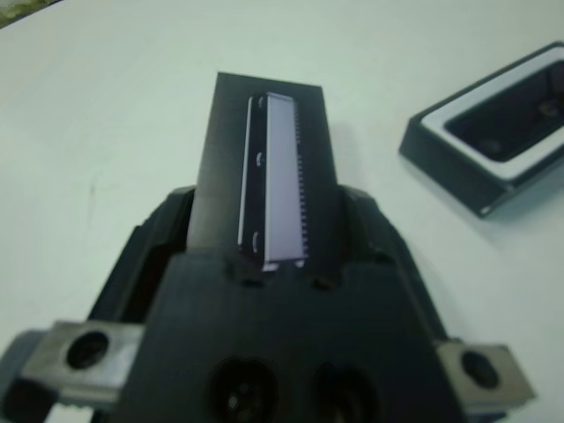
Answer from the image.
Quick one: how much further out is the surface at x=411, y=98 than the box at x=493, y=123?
4.3 cm.

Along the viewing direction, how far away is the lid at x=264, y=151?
10.5 cm.

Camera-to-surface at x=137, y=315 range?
6.2 cm.

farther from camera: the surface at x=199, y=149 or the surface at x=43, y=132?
The surface at x=43, y=132.

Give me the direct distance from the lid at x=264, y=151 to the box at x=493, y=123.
9.9 cm.

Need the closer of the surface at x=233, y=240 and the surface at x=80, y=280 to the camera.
The surface at x=233, y=240.

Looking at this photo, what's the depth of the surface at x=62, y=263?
13.1 cm.

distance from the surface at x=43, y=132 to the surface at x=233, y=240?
21.0 cm.

